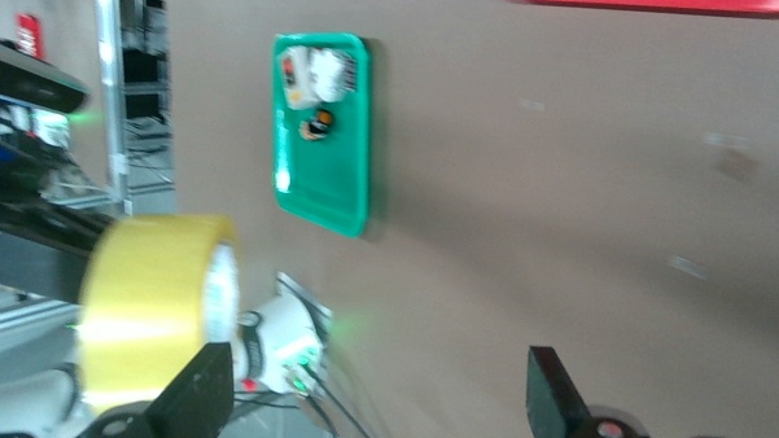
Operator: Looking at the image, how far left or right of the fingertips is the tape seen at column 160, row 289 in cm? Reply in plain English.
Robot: Looks like 11.7 cm to the left.
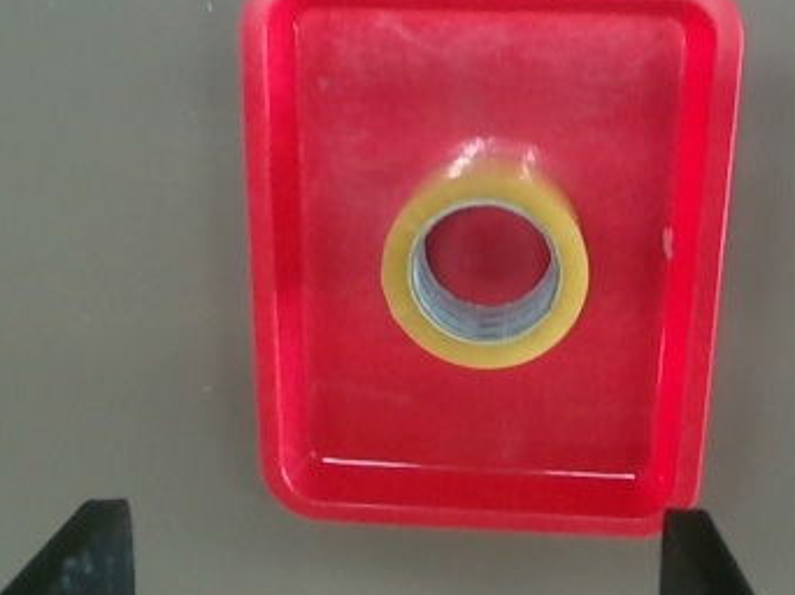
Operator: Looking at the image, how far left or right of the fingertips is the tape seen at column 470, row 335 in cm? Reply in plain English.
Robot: Looks like 1.8 cm to the right.
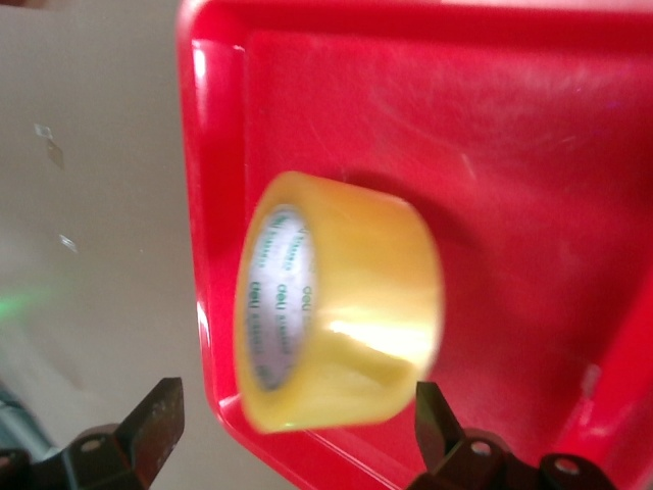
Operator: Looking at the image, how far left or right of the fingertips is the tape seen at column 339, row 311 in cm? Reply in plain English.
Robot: Looks like 1.4 cm to the right.
